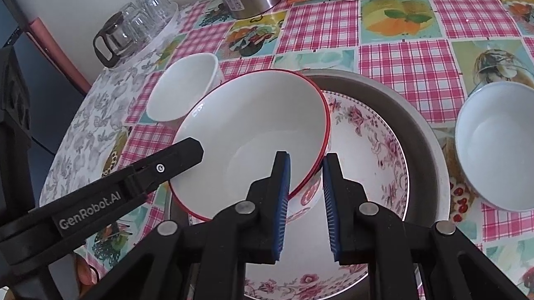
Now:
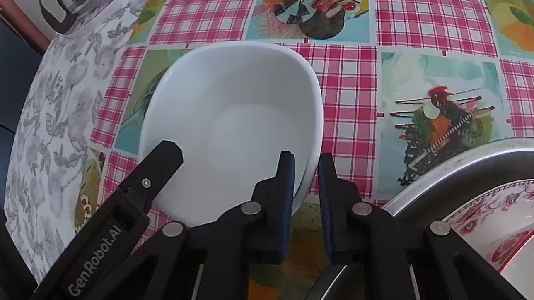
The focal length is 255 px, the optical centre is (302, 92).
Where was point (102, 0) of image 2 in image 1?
[137, 47]
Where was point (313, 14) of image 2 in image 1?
[248, 44]
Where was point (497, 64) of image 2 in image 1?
[356, 50]
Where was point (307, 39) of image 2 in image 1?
[241, 57]
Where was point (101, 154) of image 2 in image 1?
[130, 127]
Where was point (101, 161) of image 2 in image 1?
[129, 130]
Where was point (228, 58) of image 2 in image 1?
[192, 62]
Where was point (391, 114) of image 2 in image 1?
hidden
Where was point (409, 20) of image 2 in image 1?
[298, 36]
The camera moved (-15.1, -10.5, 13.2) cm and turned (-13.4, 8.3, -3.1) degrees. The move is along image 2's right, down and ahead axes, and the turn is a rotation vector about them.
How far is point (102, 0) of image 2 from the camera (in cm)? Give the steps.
Match in image 1: (137, 47)
Lens distortion: too large to triangulate
Depth by eye ~ 31.1 cm
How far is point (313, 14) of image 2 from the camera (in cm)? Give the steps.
Match in image 1: (248, 44)
Lens distortion: small
Without the rotation = (248, 44) rotated by (13.4, -8.3, 3.1) degrees = (206, -30)
Parallax in x = 206 - 313 = -107 px
Pixels from centre = 206 - 302 = -96 px
Depth = (focal length * move right - pixels from centre * move ahead) / parallax = (255 * (-15.1) - (-96) * 13.2) / (-107) = (-3850.5 - (-1267.2)) / (-107) = -2583.3 / (-107) = 24.1 cm
